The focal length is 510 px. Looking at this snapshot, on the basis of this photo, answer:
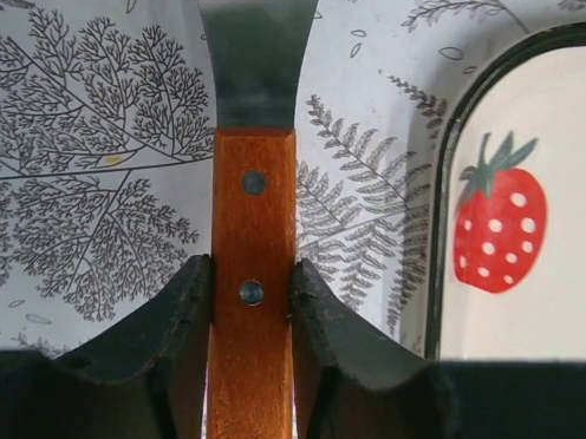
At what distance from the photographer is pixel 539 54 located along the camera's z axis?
16.4cm

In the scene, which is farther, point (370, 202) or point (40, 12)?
point (370, 202)

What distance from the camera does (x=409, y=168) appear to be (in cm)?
18.8

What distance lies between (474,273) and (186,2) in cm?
14.5

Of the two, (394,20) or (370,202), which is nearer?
(394,20)

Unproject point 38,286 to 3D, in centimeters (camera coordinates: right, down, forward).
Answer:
(-9.1, 2.4, 17.6)

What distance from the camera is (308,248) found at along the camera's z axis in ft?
0.627

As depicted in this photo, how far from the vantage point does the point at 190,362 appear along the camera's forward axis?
9.1 cm

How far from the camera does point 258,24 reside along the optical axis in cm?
12.7

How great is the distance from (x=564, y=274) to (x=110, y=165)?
0.181m

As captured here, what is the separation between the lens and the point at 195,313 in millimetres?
100

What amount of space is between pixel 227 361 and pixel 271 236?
1.41 inches

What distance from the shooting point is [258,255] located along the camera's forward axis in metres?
0.132

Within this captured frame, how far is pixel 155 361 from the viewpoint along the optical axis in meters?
0.073

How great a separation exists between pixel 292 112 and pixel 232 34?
2.5 cm

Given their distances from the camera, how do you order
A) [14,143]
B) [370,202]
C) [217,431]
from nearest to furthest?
[217,431] → [14,143] → [370,202]

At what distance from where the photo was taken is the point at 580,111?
187 mm

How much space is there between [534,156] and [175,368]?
163mm

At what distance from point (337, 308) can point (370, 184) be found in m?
0.092

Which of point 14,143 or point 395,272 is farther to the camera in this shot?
point 395,272

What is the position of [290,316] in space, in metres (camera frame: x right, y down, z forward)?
(-0.001, 0.026, 0.136)

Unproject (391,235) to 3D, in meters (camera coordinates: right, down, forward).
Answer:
(0.037, 0.006, 0.196)

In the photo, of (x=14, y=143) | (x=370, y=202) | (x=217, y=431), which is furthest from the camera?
(x=370, y=202)
